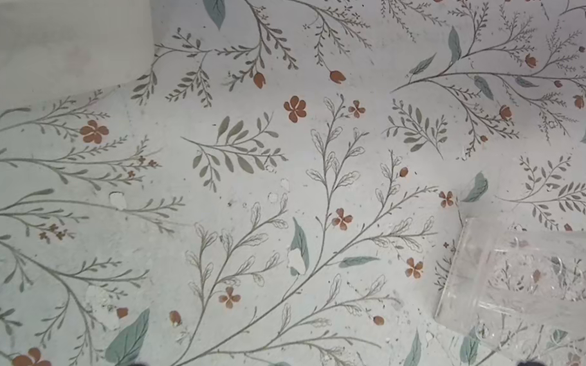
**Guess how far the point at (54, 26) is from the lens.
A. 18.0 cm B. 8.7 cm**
A

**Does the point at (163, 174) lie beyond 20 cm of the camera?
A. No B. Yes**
B

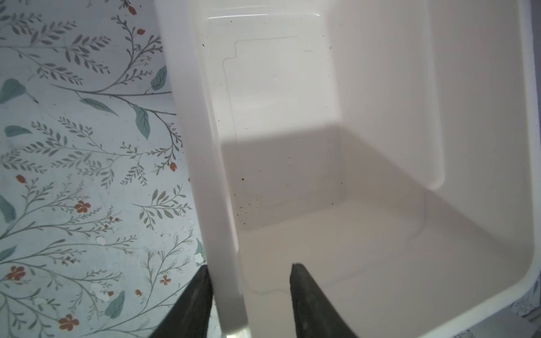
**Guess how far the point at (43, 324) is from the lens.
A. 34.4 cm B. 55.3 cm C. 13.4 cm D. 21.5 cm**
D

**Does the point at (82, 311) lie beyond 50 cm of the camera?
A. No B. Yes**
A

